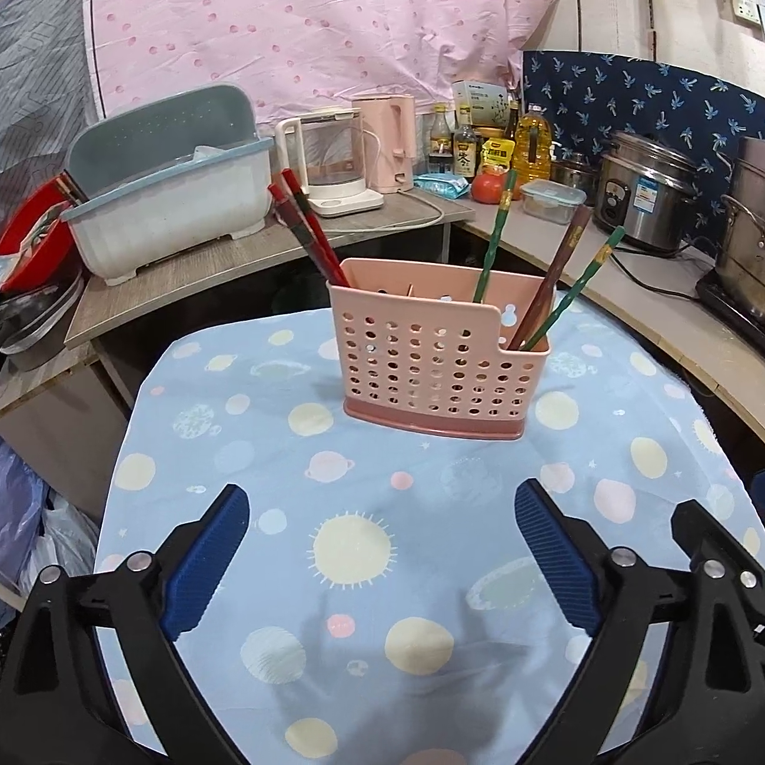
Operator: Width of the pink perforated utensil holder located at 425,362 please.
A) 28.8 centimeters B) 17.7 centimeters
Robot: B
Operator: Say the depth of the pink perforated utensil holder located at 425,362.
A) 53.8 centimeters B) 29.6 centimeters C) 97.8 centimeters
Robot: B
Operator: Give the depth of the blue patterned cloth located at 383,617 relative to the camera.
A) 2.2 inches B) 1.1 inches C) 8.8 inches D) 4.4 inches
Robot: C
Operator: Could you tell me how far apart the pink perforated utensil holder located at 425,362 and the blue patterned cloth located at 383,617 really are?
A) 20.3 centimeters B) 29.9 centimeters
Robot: A
